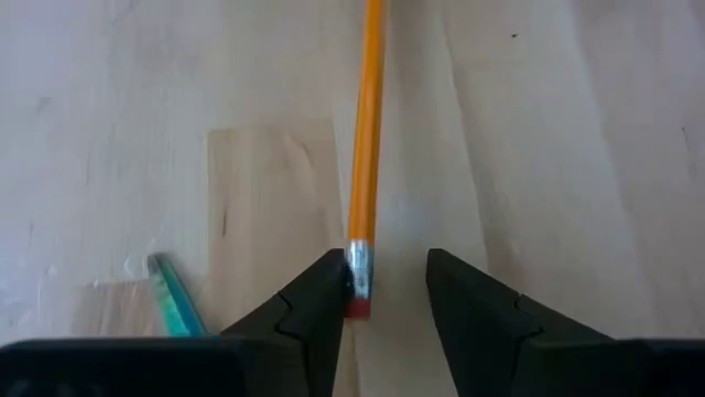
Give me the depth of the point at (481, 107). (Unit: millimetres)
121 mm
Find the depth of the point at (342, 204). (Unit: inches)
4.5 in
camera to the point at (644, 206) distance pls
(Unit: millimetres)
113 mm
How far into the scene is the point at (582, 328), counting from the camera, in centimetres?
6.1 cm
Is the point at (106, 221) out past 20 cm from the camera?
No
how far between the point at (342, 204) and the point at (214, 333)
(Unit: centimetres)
5.5 cm
